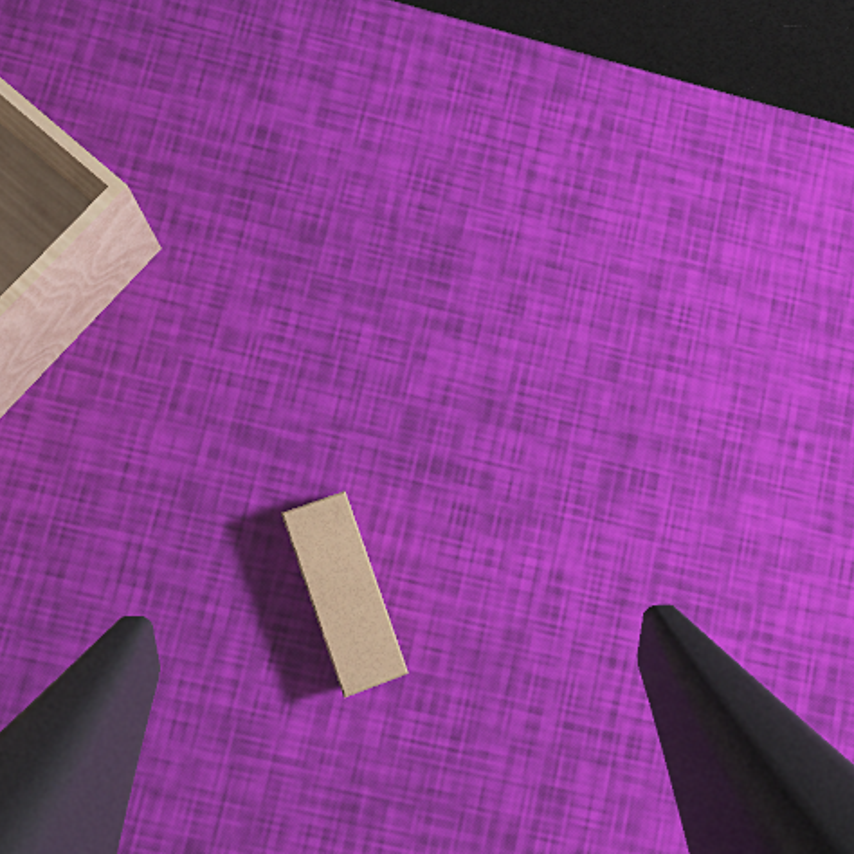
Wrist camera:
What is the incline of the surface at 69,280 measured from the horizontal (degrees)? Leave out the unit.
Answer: 90
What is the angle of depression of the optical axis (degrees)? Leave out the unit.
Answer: 80
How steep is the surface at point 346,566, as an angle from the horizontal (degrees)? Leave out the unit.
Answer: 0
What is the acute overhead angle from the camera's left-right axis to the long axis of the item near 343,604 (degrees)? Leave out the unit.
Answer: 70
